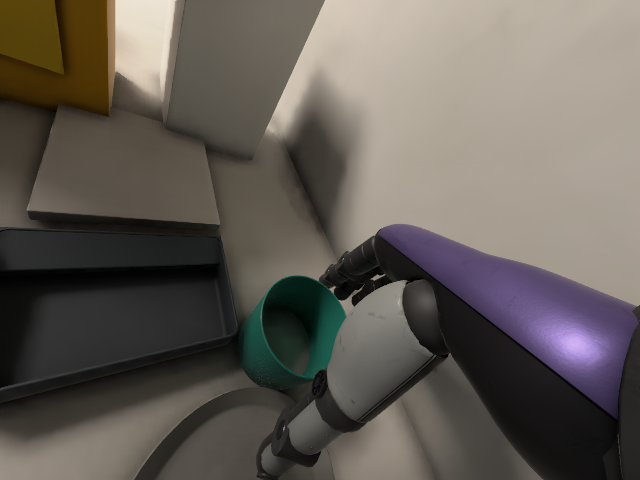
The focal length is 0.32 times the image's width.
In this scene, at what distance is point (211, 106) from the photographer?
38.6 cm

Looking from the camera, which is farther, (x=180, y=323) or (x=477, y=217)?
(x=477, y=217)

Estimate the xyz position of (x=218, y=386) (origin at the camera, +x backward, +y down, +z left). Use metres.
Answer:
(-0.235, 0.150, 0.104)

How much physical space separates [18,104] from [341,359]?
1.608 feet

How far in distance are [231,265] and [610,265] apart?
0.400 meters

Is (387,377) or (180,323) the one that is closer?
(387,377)

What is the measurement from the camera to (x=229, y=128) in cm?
42.8

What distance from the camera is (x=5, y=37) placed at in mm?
245

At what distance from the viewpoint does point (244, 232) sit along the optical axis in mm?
373

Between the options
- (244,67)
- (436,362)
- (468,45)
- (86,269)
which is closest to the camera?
(436,362)

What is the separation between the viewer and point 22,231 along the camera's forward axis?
196 mm

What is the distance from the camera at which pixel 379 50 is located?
40.0 cm

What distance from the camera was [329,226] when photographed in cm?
48.3

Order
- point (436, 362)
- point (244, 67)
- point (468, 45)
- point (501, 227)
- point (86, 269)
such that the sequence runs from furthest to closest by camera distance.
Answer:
point (244, 67) > point (468, 45) > point (501, 227) > point (86, 269) > point (436, 362)

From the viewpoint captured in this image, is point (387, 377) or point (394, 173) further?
point (394, 173)

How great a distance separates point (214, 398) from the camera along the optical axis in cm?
21.1

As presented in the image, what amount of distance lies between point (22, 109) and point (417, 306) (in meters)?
0.502

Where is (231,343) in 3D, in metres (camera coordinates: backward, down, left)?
(-0.266, 0.119, 0.102)

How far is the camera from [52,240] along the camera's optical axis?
0.206 meters

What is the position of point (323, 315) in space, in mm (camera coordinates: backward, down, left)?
(-305, 100, -5)

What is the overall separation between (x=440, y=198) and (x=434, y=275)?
23.5 cm

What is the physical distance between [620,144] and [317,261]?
371 mm

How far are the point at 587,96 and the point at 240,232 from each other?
0.426m
